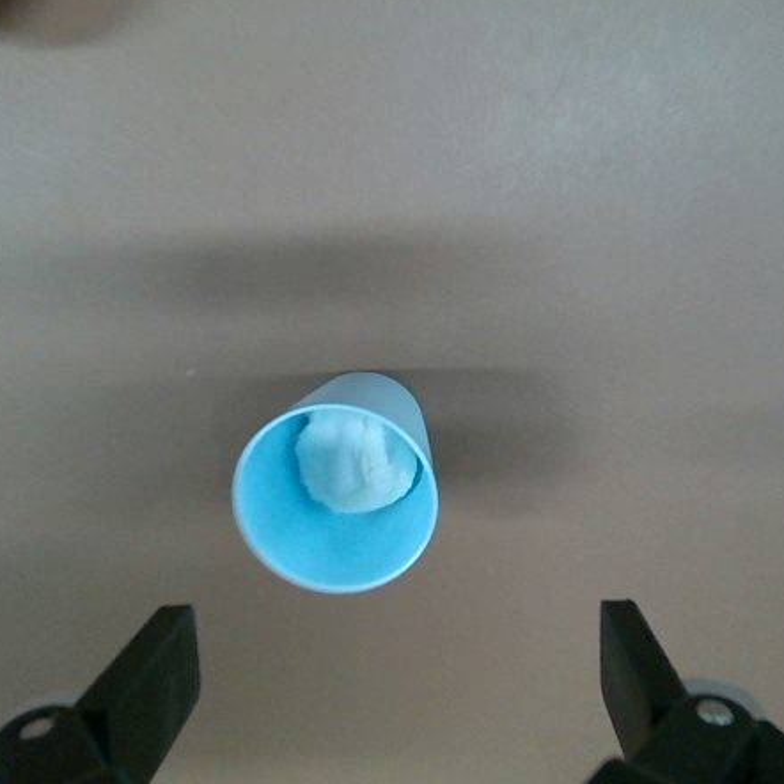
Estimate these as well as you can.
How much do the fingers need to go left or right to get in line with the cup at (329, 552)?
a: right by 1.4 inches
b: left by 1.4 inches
b
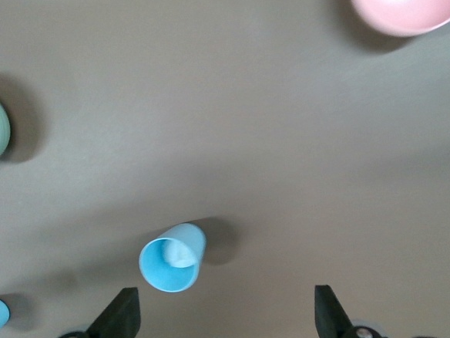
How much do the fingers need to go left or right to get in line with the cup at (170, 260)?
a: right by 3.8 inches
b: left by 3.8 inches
b
